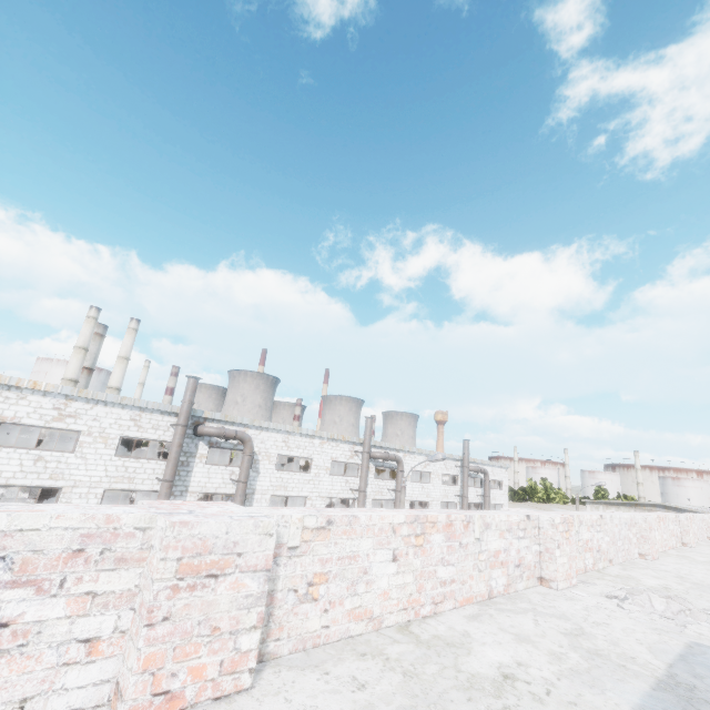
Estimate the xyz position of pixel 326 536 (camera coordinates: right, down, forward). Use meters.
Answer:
(-0.20, 1.27, 2.48)

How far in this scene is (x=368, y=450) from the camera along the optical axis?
26.9 metres

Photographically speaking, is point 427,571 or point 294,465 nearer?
point 427,571

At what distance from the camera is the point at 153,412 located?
1906cm

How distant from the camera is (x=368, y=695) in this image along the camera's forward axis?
1.89 meters

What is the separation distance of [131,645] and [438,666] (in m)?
1.80

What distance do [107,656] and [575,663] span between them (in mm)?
2918

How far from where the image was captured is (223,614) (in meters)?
1.79

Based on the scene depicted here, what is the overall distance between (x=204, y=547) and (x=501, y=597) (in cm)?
340

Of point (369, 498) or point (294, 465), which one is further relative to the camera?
point (294, 465)

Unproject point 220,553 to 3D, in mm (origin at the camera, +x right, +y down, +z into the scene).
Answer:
(-694, 1019, 1827)

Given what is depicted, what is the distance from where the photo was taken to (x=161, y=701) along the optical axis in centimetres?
158

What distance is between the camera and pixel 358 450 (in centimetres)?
2794

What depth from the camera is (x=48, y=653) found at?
1.51 metres

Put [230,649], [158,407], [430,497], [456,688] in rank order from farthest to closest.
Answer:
[430,497] → [158,407] → [456,688] → [230,649]

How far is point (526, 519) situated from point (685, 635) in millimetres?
1537

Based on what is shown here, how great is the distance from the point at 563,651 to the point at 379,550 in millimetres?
1524

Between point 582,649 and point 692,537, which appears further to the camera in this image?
point 692,537

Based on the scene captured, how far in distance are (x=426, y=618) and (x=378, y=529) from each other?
936 millimetres

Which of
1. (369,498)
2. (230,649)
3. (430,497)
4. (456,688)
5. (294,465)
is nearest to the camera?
(230,649)

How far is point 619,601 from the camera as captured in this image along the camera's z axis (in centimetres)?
404

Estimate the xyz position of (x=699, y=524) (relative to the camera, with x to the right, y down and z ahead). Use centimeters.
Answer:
(1163, 571, 1198)

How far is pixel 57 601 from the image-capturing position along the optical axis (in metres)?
1.55
